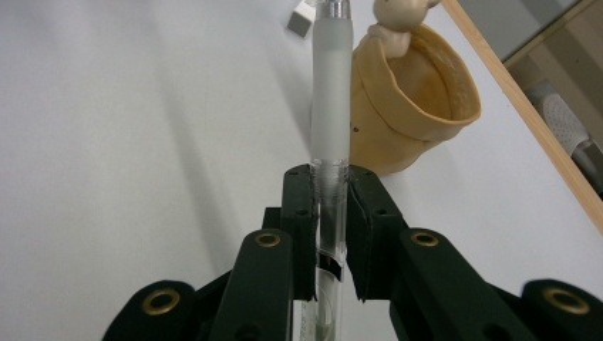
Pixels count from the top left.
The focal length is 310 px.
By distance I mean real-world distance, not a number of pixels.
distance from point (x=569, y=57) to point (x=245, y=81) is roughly 1410 mm
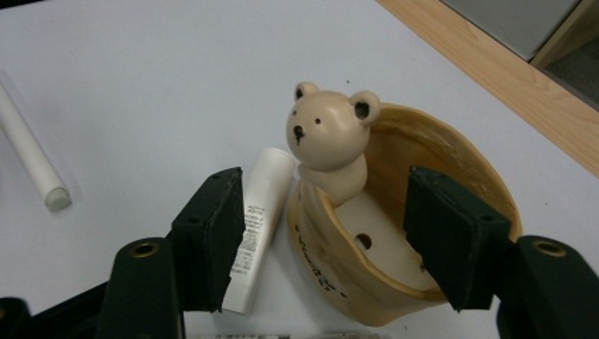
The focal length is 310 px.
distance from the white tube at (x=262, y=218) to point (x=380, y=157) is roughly 68 mm
